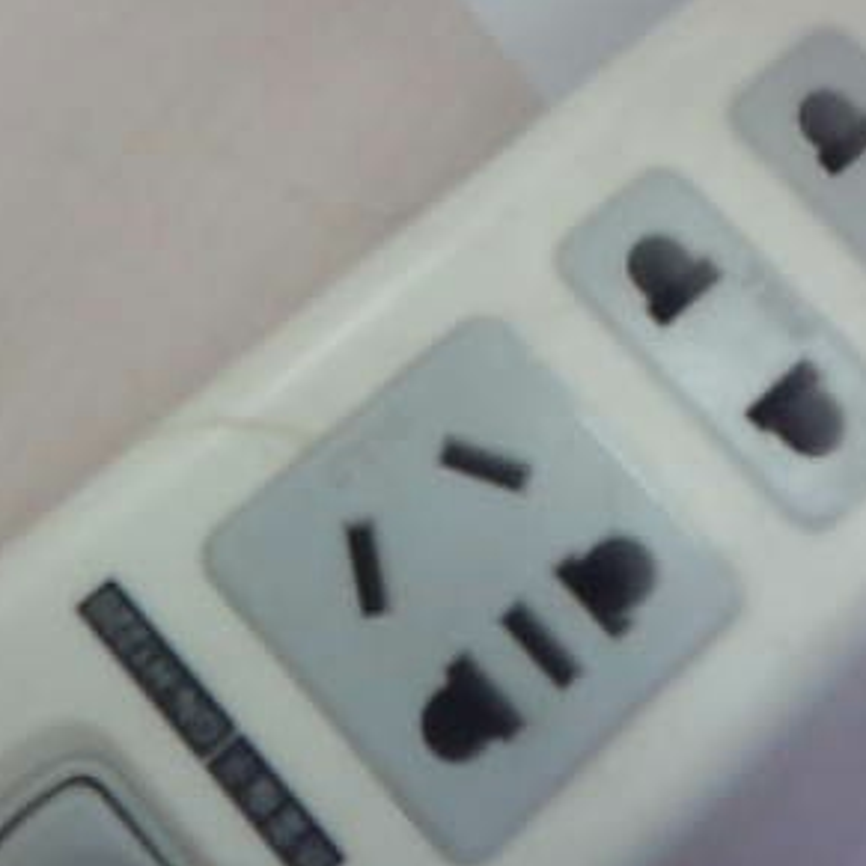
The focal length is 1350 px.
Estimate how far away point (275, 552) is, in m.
0.110
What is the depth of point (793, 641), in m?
0.114
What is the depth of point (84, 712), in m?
0.105
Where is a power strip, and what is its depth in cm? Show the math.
Position in the image: (403, 650)
Endpoints: (326, 295), (723, 790)
Apparent size = √((723 - 326)² + (790 - 295)²) = 635 px
True size ≈ 5.3 cm
Depth = focal length · true size / apparent size = 1350 · 5.3 / 635 = 11.3 cm
